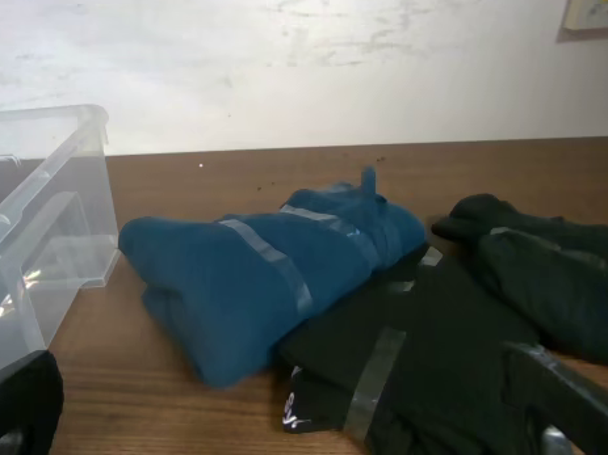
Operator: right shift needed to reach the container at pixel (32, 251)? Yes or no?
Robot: No.
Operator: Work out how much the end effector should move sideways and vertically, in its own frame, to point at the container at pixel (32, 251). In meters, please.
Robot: You'd move 0.141 m left and 0.054 m down.
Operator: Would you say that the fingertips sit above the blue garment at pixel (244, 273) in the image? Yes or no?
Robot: No.
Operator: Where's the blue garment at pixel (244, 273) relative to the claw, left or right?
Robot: Left, judging by the image.
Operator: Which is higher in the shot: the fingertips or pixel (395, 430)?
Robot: In the shot, the fingertips appear higher than pixel (395, 430).
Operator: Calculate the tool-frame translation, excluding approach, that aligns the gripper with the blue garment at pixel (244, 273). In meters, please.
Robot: You'd move 0.012 m left and 0.070 m down.
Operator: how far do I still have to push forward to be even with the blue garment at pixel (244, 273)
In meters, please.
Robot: Around 0.154 m forward.
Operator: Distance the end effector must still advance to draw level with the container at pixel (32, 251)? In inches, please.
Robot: 6.0 in.
